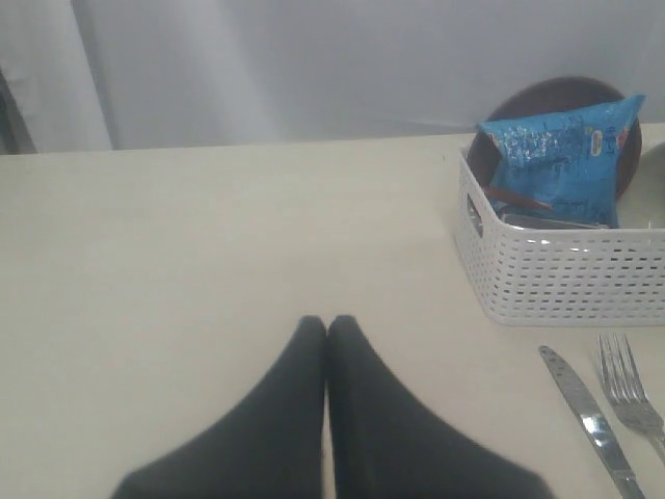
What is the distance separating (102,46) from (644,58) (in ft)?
2.64

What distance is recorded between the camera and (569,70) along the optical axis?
2.657 feet

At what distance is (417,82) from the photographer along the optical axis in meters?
0.80

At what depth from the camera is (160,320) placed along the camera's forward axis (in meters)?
0.39

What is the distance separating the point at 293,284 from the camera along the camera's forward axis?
1.393ft

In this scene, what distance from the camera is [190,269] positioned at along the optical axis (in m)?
0.44

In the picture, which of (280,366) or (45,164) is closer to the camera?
(280,366)

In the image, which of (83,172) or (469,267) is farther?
(83,172)

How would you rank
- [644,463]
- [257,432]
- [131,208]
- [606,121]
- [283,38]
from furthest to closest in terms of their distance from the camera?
[283,38], [131,208], [606,121], [644,463], [257,432]

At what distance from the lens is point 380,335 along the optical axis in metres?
0.38

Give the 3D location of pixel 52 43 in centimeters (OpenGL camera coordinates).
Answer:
(-36.7, 24.2, -68.3)

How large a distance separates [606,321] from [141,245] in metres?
0.39

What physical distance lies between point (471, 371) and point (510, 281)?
7.1 centimetres

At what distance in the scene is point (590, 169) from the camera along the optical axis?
0.40 metres

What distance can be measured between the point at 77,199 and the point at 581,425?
19.43 inches

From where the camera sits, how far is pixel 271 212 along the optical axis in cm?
51.6

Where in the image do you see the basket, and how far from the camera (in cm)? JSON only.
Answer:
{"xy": [561, 265], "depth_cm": 35.6}

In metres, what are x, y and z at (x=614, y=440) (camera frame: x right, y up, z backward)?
(0.169, -0.127, -0.307)
